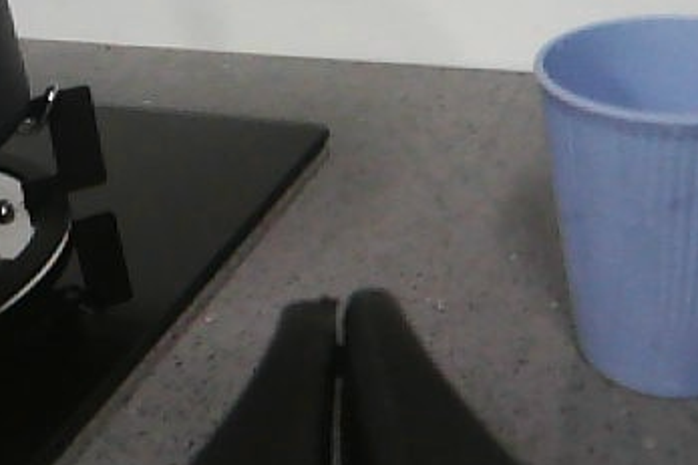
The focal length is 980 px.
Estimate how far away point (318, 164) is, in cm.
49.0
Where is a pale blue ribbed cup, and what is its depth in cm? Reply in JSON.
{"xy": [638, 210], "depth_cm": 27.6}
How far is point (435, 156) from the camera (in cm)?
48.5
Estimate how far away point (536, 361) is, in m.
0.338
